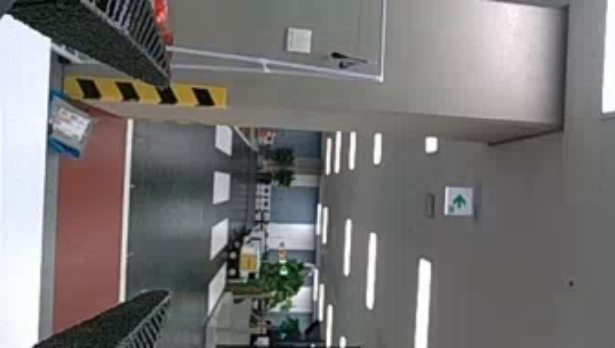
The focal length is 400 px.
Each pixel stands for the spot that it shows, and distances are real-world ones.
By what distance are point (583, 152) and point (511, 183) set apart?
2.200 ft

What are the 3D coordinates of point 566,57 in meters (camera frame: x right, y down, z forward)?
(1.484, -0.670, 2.191)

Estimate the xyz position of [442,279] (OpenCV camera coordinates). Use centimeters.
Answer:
(131.8, 103.2, 374.5)

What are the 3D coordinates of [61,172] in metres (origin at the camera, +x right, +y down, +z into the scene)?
(-1.266, -0.008, 2.094)

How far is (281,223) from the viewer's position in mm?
11872

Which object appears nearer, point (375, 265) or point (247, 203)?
point (375, 265)

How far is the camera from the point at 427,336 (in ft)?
13.104

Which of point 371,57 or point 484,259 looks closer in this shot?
point 371,57

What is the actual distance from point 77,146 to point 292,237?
32.970ft

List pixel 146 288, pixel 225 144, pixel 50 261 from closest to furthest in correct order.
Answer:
pixel 50 261, pixel 146 288, pixel 225 144

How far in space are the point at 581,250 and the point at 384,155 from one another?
4.344 m

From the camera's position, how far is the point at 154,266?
12.209ft

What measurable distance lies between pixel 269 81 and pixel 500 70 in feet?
4.213

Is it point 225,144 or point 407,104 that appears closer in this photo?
point 407,104

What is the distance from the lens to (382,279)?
19.476 ft

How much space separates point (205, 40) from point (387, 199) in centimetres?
430.4

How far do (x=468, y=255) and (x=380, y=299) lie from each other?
2.991 m

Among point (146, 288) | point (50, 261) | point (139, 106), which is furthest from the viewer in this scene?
point (146, 288)

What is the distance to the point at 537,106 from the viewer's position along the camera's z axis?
2.169 m

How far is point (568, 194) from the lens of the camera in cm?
211.1

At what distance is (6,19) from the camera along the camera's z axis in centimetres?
45.4

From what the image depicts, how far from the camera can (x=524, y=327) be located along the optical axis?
7.958ft

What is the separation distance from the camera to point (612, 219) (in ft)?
5.921
